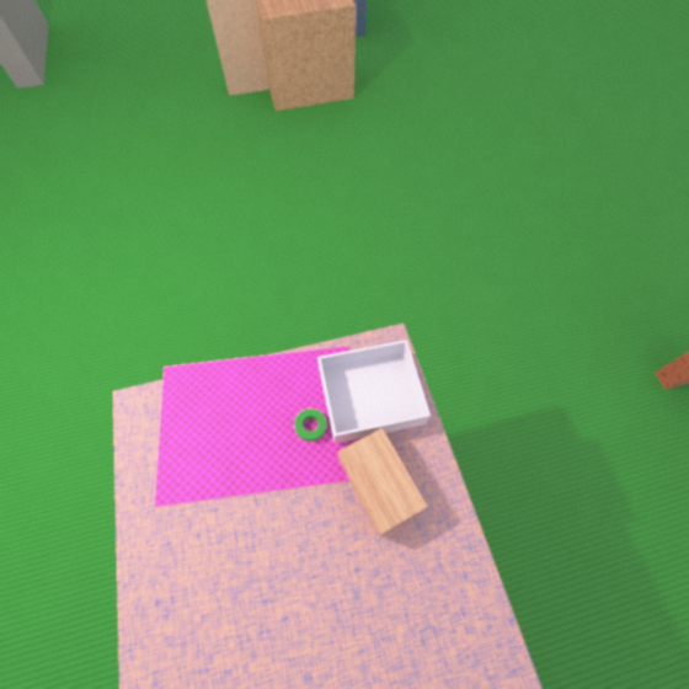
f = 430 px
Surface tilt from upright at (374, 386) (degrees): 90 degrees
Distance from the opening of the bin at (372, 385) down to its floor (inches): 2 inches
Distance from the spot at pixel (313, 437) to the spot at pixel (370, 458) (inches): 5 inches
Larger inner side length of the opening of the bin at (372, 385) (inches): 7 inches
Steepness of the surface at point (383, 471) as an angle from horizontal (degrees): 0 degrees
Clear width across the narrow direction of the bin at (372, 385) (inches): 6 inches
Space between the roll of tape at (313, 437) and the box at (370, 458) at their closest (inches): 2 inches
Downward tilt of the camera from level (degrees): 63 degrees
